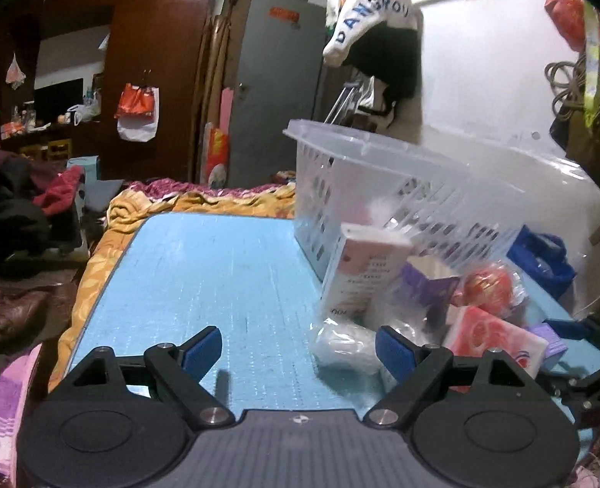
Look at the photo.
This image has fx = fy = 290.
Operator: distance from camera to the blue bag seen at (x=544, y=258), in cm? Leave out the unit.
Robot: 61
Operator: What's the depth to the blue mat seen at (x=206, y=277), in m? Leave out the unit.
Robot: 0.23
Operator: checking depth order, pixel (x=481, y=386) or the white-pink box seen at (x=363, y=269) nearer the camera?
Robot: pixel (x=481, y=386)
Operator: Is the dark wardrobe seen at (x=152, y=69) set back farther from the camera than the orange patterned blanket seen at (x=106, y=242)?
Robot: Yes
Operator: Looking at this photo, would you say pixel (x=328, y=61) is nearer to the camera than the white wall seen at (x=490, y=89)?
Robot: No
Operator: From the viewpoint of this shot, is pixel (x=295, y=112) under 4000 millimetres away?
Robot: Yes
